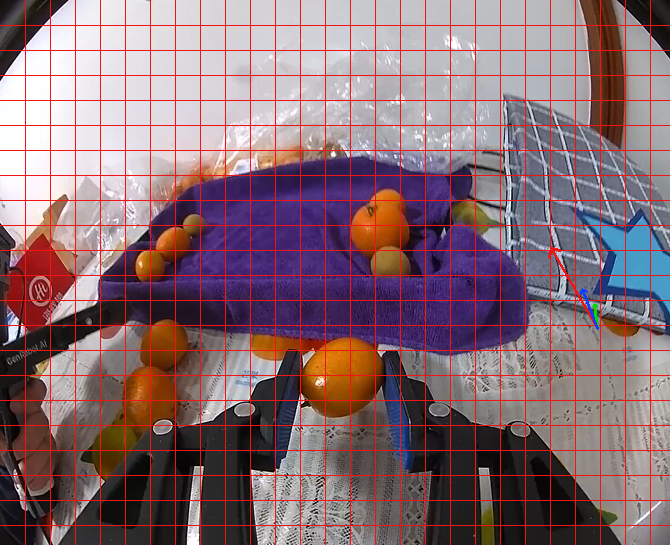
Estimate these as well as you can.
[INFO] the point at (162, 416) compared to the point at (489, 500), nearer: the point at (489, 500)
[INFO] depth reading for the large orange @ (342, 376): 4 inches
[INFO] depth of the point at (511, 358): 5 inches
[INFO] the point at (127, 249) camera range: 10 inches
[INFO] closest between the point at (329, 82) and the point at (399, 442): the point at (399, 442)
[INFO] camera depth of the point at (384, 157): 11 inches
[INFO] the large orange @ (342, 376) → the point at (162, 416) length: 4 inches
